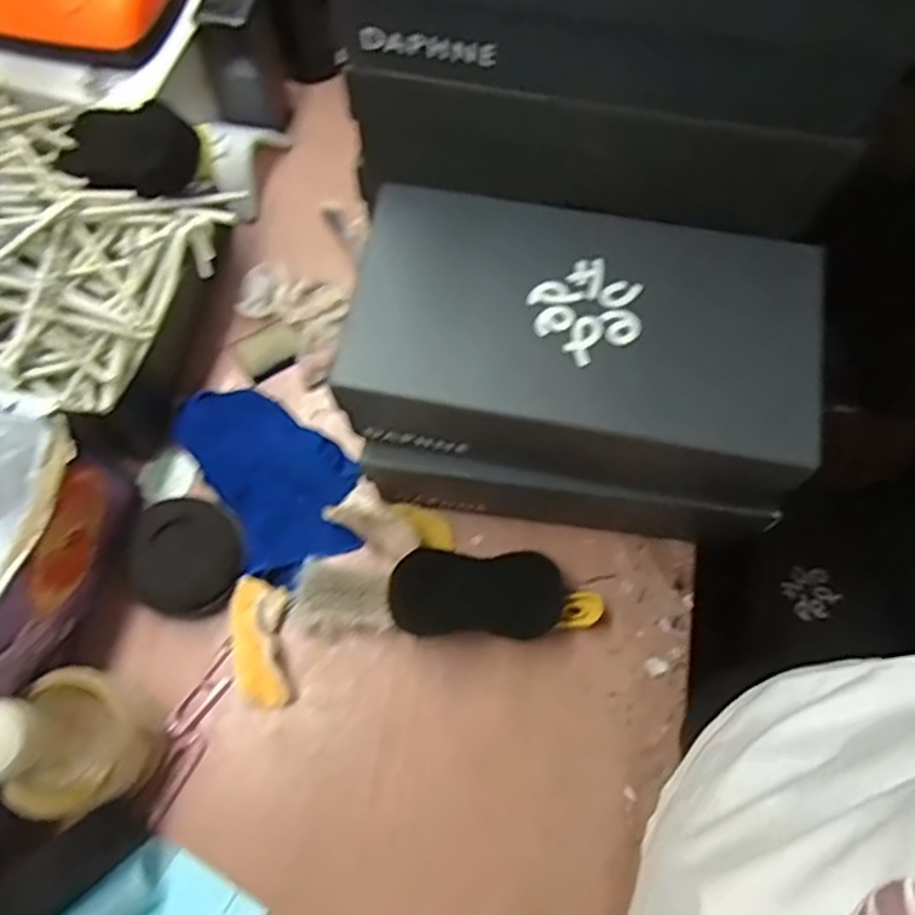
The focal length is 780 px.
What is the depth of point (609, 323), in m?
0.476
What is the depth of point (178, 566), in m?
0.587
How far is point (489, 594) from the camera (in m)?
0.570
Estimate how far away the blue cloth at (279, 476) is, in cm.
63.1
